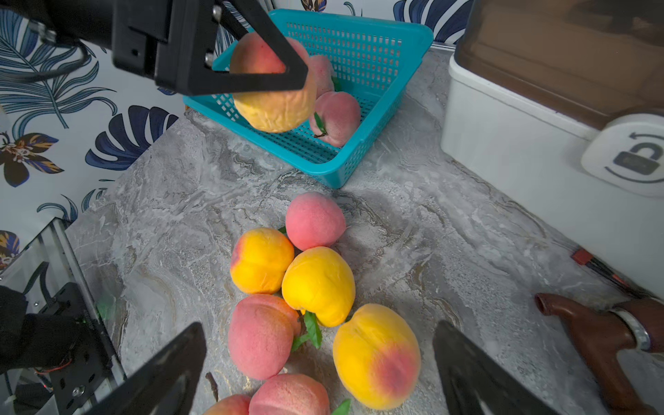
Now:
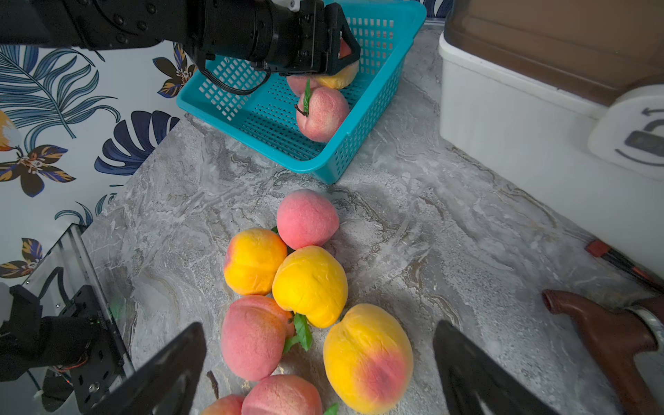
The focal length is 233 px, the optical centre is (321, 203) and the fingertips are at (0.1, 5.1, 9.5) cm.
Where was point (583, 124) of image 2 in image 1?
[578, 145]
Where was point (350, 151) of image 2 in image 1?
[358, 158]
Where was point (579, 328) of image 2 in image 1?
[568, 328]
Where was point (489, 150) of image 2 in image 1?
[490, 164]
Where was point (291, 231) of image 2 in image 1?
[300, 231]
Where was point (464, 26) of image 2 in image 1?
[473, 51]
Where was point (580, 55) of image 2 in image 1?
[577, 85]
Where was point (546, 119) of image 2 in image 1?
[544, 138]
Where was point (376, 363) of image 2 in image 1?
[389, 359]
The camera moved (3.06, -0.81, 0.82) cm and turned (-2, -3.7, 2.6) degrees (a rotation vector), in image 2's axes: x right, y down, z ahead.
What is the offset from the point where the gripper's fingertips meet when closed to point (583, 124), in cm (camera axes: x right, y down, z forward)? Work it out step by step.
Same point in image 1: (578, 145)
Lens distortion: small
With the camera's turn undone = (578, 145) rotated by (2, 3.7, -2.6) degrees = (614, 118)
Disparity in x = 614 - 583 = 31 px
Pixels from centre = 614 - 321 = 293 px
Depth = (focal length · move right - pixels from centre · move ahead) / disparity = (233 · 3.06 - 293 · 0.82) / 31 = (712.98 - 240.26) / 31 = 472.72 / 31 = 15.2 cm
Right of the camera ≈ 17.2 cm
Down from the camera ≈ -4.8 cm
Offset = (right, down, depth) - fingertips = (17.2, -4.8, 15.2) - (0.1, 5.1, 9.5) = (17.1, -9.9, 5.7) cm
Between the fingers? no
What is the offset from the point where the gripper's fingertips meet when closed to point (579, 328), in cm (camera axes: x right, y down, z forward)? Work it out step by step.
Same point in image 1: (568, 328)
Lens distortion: small
With the camera's turn undone = (568, 328) rotated by (2, 3.7, -2.6) degrees = (603, 314)
Disparity in x = 603 - 579 = 24 px
Pixels from centre = 603 - 321 = 282 px
Depth = (focal length · move right - pixels from centre · move ahead) / disparity = (233 · 3.06 - 282 · 0.82) / 24 = (712.98 - 231.24) / 24 = 481.74 / 24 = 20.1 cm
Right of the camera ≈ 22.4 cm
Down from the camera ≈ 10.1 cm
Offset = (right, down, depth) - fingertips = (22.4, 10.1, 20.1) - (0.1, 5.1, 9.5) = (22.3, 5.0, 10.6) cm
Between the fingers? no
